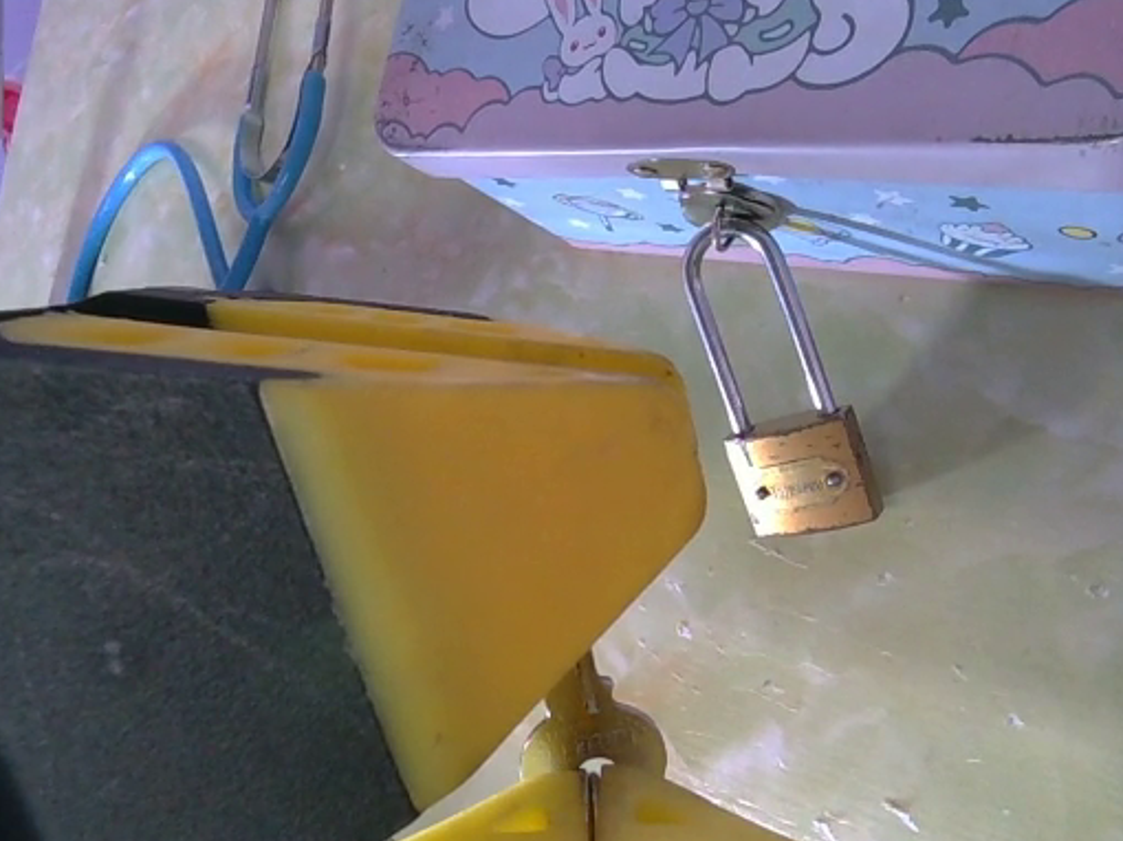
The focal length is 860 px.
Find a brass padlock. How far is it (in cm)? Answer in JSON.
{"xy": [804, 478], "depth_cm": 19.3}
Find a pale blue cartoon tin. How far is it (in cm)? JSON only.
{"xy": [976, 113], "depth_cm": 12.5}
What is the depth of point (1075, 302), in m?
0.180
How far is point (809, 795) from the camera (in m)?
0.201
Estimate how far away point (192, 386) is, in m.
0.060
